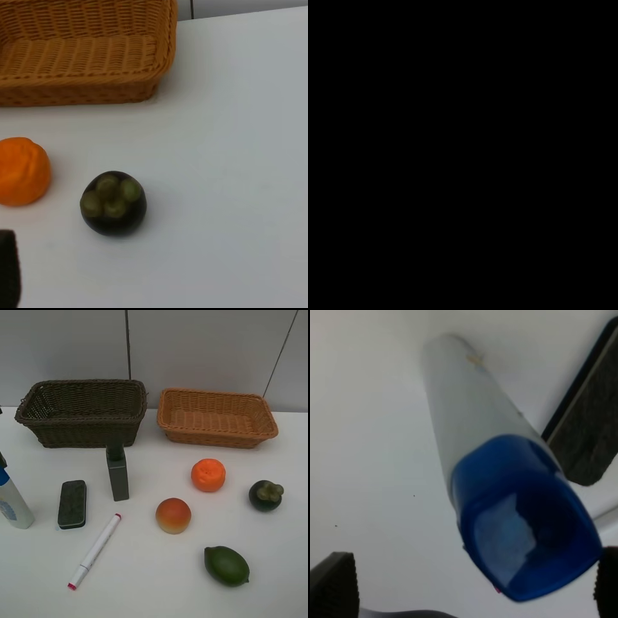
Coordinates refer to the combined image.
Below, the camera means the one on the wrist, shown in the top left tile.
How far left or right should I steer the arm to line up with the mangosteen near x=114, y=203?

Maybe 45 millimeters left.

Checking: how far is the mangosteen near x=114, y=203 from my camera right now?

Maybe 386 millimeters.

